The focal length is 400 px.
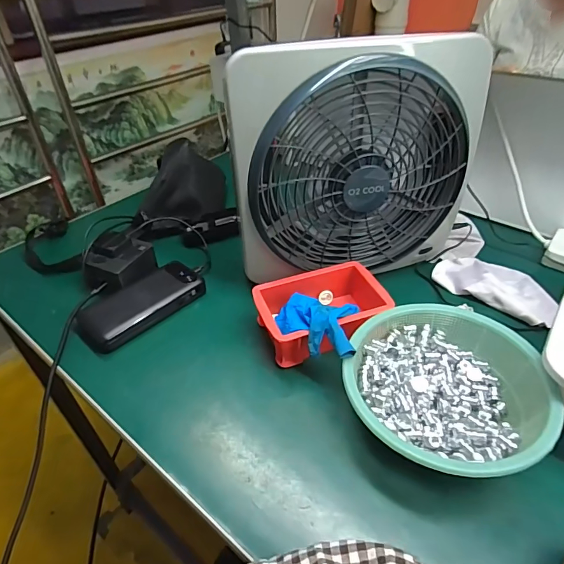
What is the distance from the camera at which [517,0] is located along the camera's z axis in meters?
1.126

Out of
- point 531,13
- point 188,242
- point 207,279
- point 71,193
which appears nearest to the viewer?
point 207,279

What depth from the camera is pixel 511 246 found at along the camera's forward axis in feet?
2.069

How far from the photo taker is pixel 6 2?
4.348 ft

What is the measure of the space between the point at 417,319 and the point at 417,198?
0.160 metres

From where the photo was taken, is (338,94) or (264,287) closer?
(338,94)

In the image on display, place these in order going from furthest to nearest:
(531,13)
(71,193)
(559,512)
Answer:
1. (71,193)
2. (531,13)
3. (559,512)

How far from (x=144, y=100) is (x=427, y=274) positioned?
1.632m

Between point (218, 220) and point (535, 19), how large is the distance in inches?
43.00

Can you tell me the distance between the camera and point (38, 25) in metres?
1.253

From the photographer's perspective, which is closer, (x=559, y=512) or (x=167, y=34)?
(x=559, y=512)

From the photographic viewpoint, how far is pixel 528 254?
615 millimetres

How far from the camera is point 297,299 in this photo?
0.470 m

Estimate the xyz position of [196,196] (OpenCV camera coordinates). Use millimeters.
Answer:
(-148, -148, 694)

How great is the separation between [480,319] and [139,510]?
1.043 m

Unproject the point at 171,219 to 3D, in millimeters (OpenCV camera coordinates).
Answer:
(-186, -105, 679)

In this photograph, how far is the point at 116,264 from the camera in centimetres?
56.2

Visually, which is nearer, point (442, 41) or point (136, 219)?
point (442, 41)

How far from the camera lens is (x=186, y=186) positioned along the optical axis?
0.686 metres

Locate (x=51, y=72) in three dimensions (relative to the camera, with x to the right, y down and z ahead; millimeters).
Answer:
(-767, -699, 1342)

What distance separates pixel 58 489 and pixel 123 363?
0.998 metres

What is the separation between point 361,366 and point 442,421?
91mm

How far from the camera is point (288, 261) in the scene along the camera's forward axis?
0.529m
